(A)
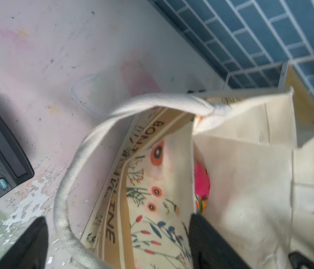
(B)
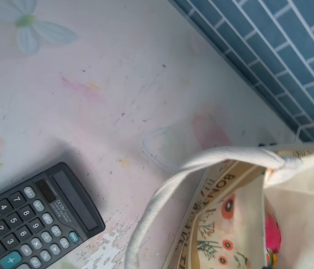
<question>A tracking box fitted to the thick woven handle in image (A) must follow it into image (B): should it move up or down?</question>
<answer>down</answer>
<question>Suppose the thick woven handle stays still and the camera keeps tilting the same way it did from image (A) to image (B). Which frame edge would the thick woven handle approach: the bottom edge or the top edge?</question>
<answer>the bottom edge</answer>
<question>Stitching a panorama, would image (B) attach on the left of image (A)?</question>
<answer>yes</answer>
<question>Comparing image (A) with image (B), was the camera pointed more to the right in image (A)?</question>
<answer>yes</answer>
